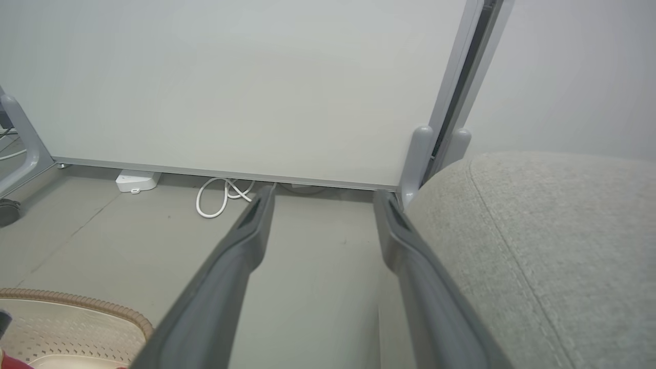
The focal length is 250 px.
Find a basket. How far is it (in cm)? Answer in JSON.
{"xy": [76, 302], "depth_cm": 28.2}
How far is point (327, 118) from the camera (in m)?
0.527
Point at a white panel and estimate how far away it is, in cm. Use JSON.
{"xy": [231, 87], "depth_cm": 50.1}
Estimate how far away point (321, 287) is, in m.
0.488
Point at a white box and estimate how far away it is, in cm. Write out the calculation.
Pixel: (137, 180)
Opposite edges: (116, 180), (156, 184)
Apparent size = sqrt((156 - 116)**2 + (184 - 180)**2) = 40 px
True size ~ 10.2 cm
Distance = focal length * true size / apparent size = 250 * 10.2 / 40 = 63.8 cm
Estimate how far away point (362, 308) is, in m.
0.460
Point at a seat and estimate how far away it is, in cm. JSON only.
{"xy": [552, 241], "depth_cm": 14.8}
